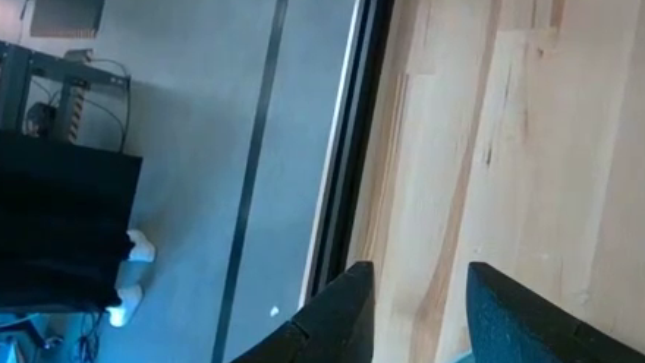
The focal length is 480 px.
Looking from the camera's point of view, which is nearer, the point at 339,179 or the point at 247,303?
the point at 339,179

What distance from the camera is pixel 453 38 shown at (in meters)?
0.340

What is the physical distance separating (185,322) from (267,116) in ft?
3.131

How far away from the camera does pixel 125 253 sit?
245.7 cm

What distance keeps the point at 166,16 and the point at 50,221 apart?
3.817ft

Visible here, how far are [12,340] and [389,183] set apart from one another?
130.64 inches

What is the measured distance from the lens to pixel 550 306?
3.02 inches

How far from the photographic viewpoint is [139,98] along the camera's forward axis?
2697 millimetres

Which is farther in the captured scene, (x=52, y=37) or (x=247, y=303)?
(x=52, y=37)

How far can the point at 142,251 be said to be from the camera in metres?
2.372

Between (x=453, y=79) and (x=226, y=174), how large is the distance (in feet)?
5.741

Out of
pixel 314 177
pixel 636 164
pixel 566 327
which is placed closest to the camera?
pixel 566 327

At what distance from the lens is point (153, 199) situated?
2431 mm

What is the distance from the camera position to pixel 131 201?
2528 mm

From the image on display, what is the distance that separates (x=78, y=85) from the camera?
2.917m

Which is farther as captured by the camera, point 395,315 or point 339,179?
point 339,179

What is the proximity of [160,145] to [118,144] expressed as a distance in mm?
451

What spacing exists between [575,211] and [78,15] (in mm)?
3897

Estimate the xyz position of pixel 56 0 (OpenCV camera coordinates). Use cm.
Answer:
(-198.1, -135.8, 388.8)

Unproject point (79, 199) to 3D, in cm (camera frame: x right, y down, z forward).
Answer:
(-113.8, 9.1, 240.1)

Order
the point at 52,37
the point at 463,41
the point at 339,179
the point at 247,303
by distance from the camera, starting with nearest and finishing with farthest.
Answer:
the point at 463,41 < the point at 339,179 < the point at 247,303 < the point at 52,37

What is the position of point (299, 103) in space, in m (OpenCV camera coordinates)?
(-0.076, -0.282, 1.756)

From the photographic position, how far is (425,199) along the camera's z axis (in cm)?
33.7
